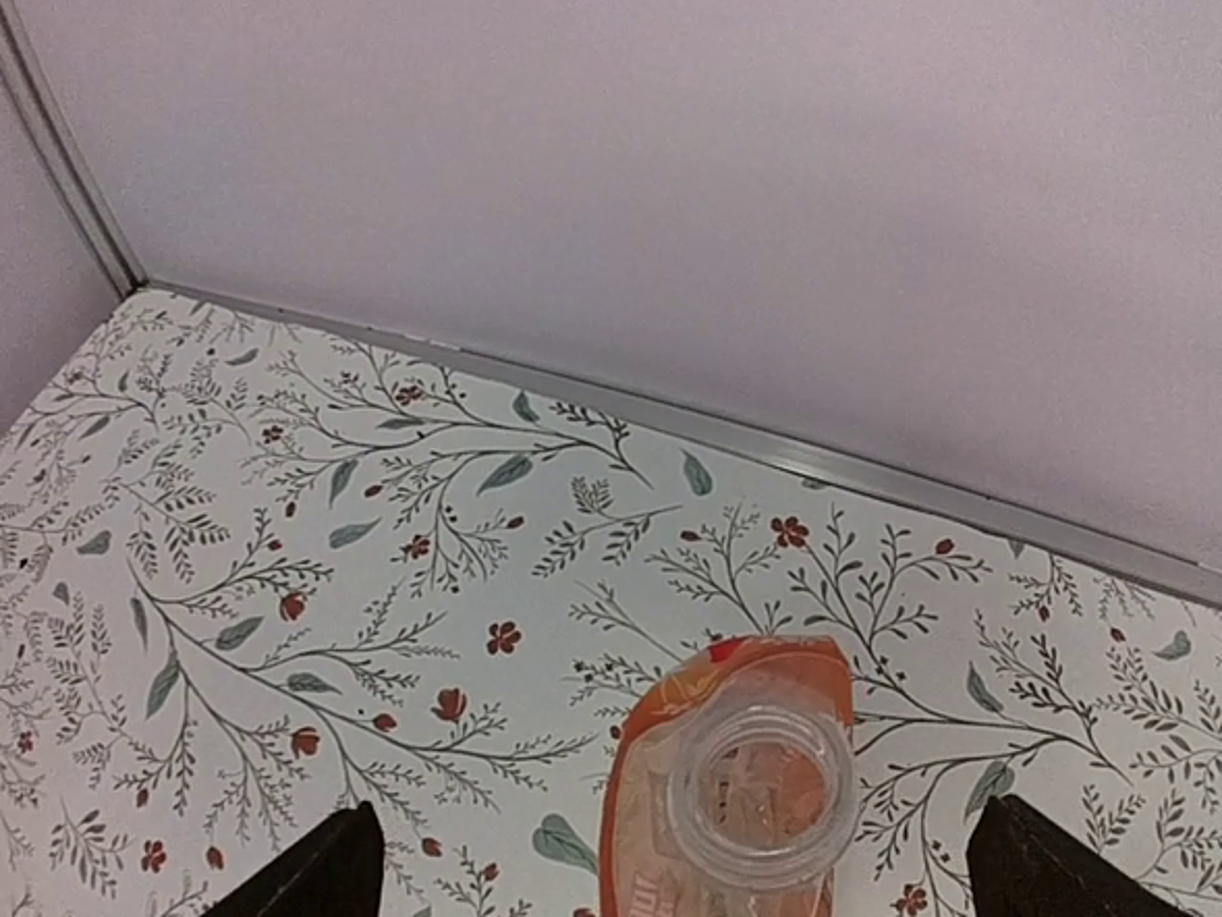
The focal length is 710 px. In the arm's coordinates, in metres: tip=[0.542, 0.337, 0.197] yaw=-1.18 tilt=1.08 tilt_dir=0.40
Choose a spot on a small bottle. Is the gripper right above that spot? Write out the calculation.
Small bottle: at (731, 803)
Spot straight below the gripper: (677, 857)
Offset right in the image ≈ 0.008 m
Offset up in the image ≈ 0.007 m
Image right, in the arm's axes = (cos(yaw), sin(yaw)) = (cos(-1.18), sin(-1.18)) = (0.381, -0.925)
Image up, in the arm's axes = (-sin(yaw), cos(yaw)) = (0.925, 0.381)
Move = offset right * image right + offset up * image up = 0.008 * (0.381, -0.925) + 0.007 * (0.925, 0.381) = (0.010, -0.005) m
New position = tip + move = (0.542, 0.337) + (0.010, -0.005) = (0.552, 0.332) m
Distance to move = sqrt(0.010^2 + (-0.005)^2) = 0.011 m
Lined up (within 0.02 m)? 0.011 < 0.02, so yes
